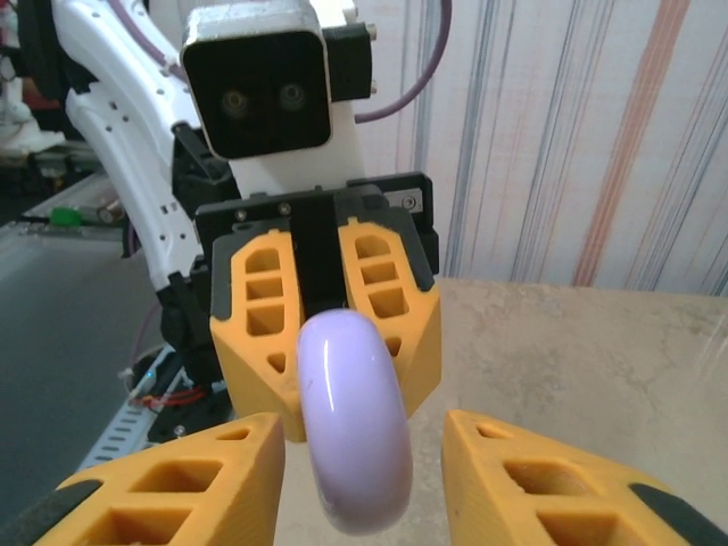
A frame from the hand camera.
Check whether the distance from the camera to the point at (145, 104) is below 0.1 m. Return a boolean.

false

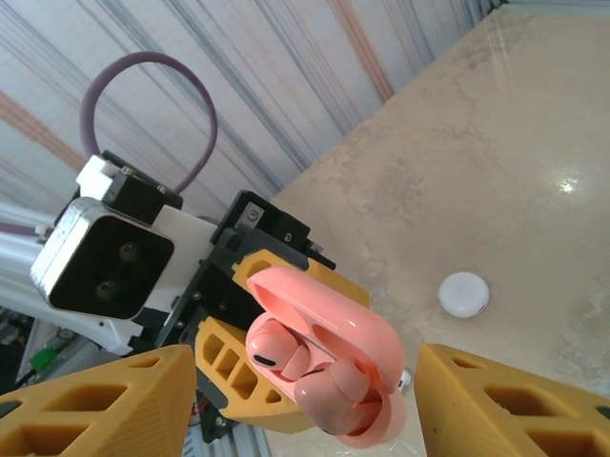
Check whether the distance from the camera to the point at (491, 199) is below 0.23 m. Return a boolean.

false

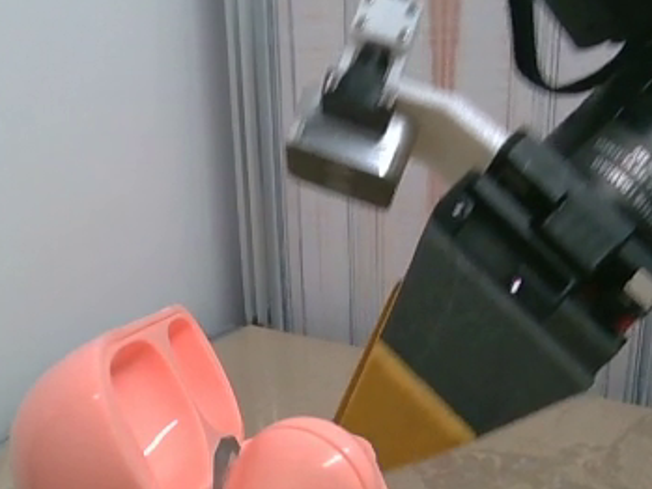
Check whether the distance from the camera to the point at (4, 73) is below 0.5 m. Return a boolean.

false

